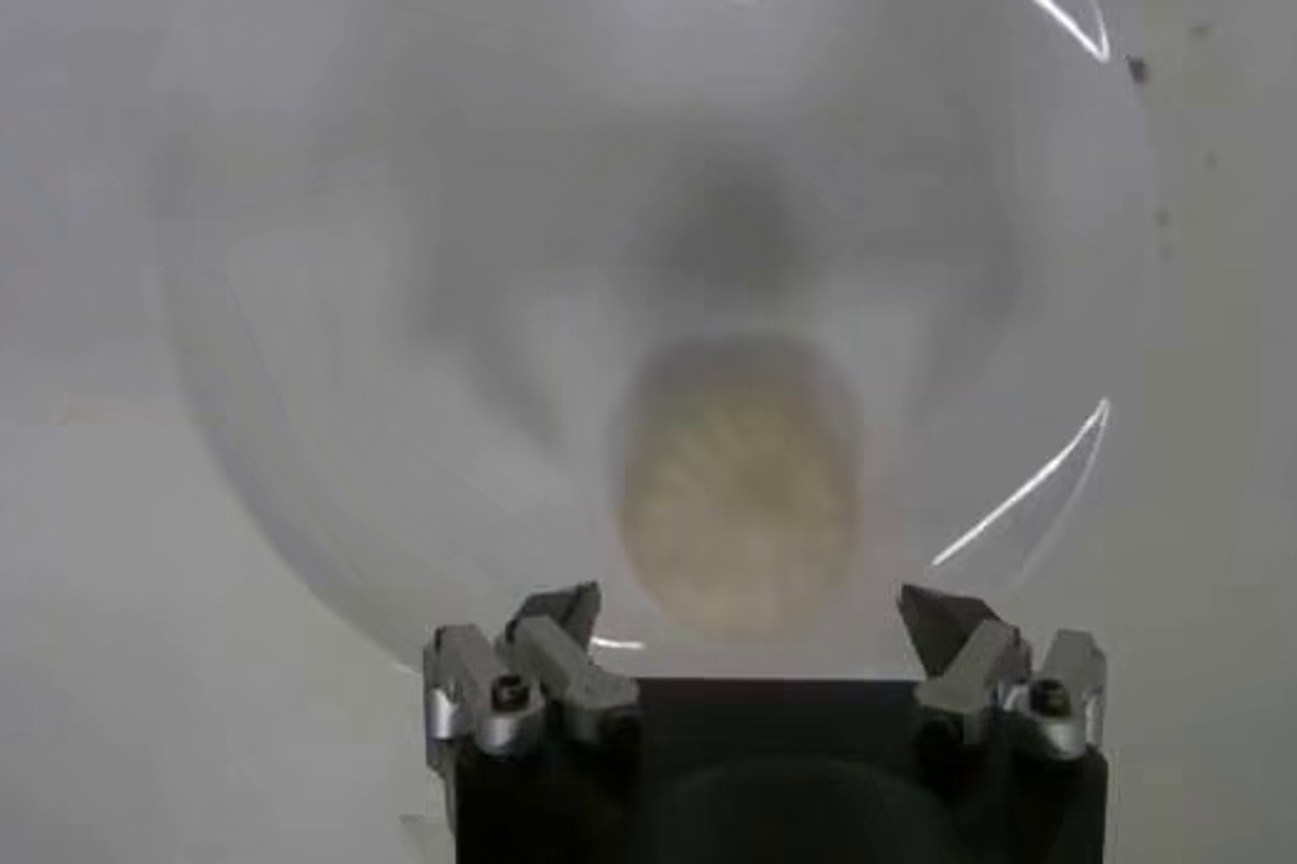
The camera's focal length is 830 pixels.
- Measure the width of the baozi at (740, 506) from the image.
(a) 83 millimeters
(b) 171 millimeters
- a
